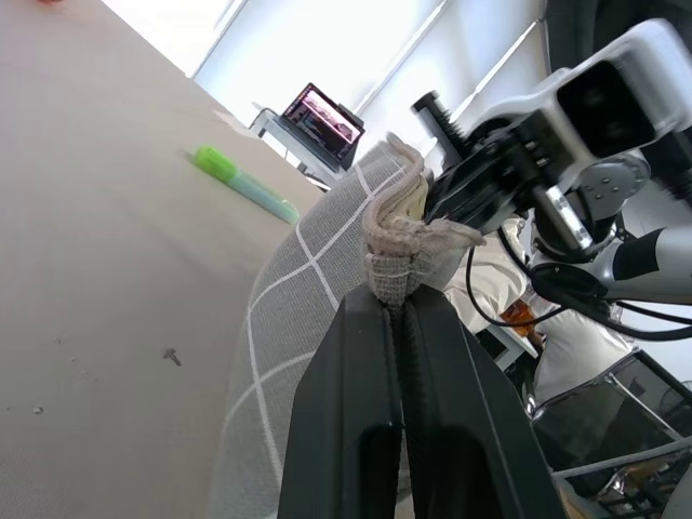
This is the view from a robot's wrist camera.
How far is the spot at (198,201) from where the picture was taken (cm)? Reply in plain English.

The spot at (198,201) sits about 32.5 centimeters away.

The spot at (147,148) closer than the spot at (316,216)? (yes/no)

no

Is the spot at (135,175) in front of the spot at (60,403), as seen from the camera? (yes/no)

no

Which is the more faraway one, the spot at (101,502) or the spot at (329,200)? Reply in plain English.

Looks like the spot at (329,200).

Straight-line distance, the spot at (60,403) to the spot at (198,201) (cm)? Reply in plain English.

The distance is about 21.8 centimeters.

